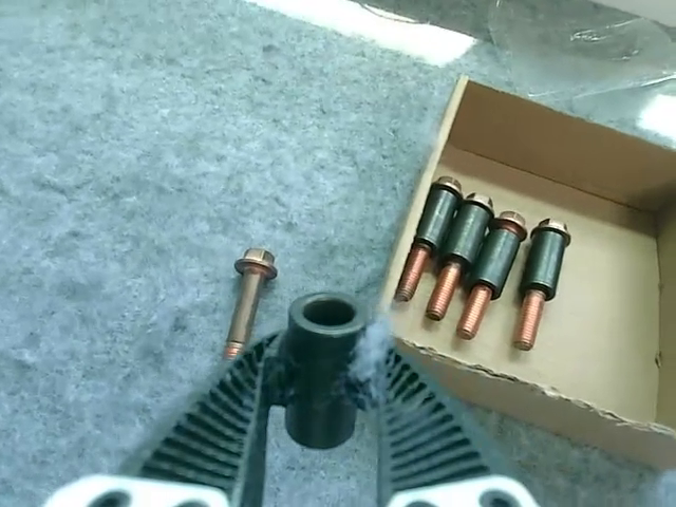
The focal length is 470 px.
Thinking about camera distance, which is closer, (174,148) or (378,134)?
(174,148)

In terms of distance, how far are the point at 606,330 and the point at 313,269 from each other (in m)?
0.155

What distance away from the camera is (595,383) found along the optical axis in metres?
0.233

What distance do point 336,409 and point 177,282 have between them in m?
0.143

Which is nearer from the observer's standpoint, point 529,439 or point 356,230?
point 529,439

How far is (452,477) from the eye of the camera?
0.265 feet

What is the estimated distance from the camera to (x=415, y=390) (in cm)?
10.2

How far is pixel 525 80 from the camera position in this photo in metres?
0.337

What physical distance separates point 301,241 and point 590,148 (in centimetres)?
16.9

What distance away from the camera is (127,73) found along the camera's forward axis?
28.9 centimetres

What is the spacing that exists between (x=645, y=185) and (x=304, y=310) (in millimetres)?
250

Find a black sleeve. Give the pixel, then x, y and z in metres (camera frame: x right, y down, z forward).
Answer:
(322, 365), at (-0.006, 0.025, 0.104)

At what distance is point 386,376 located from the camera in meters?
0.107

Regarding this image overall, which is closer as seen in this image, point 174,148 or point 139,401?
point 139,401

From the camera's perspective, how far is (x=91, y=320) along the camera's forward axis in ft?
0.703

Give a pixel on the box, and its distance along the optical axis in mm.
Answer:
(592, 148), 266 mm

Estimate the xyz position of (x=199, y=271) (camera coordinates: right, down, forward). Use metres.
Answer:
(-0.074, 0.009, 0.233)

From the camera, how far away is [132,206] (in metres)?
0.245

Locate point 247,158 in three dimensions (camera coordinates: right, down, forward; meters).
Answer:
(-0.058, -0.054, 0.271)
